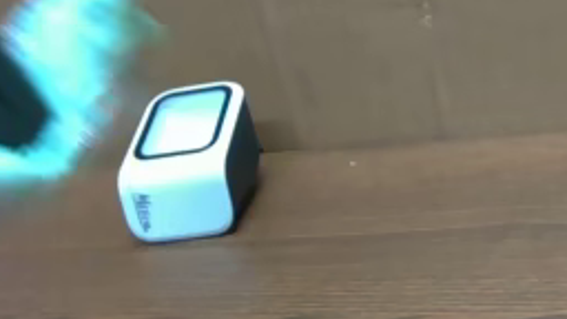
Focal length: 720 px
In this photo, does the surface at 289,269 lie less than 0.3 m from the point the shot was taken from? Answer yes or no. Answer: no
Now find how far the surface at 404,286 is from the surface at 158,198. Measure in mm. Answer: Just about 221 mm.
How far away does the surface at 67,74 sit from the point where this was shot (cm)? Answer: It's about 19.9 cm away.
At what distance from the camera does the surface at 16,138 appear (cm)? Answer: Looks like 19.5 cm.
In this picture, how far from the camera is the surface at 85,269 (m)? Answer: Somewhere near 0.596 m.
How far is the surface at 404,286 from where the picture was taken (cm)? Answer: It's 45.0 cm away.
